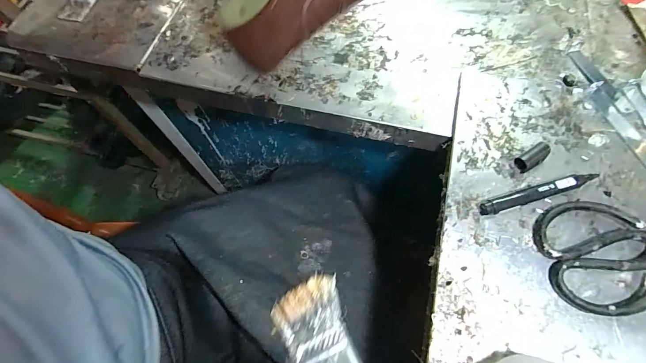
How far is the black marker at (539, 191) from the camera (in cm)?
33.3
